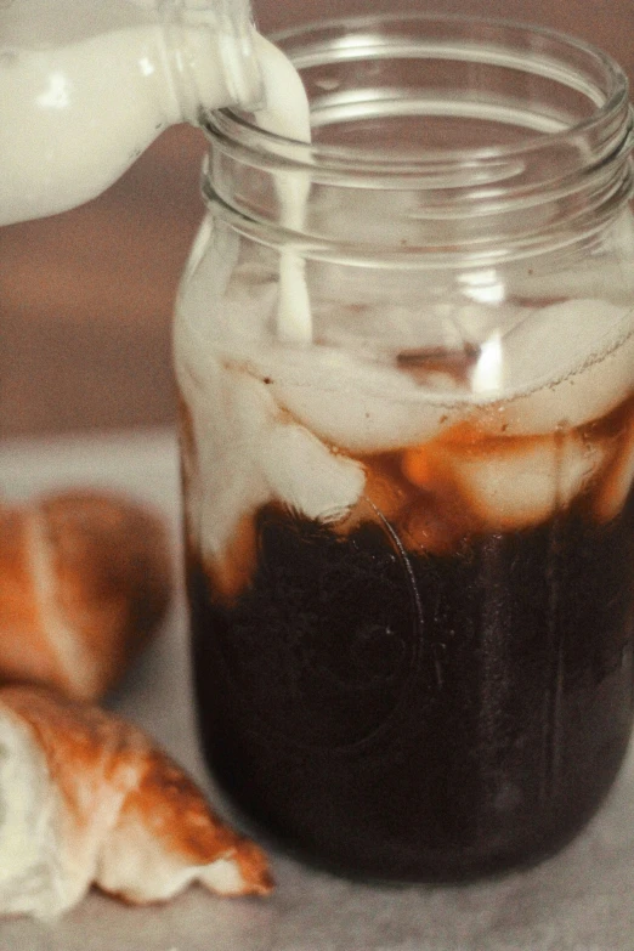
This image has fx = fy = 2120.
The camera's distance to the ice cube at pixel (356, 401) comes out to 36.4 cm.
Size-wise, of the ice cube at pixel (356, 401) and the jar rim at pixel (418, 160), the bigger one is the jar rim.
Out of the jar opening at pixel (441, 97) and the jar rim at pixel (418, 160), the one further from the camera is the jar opening.
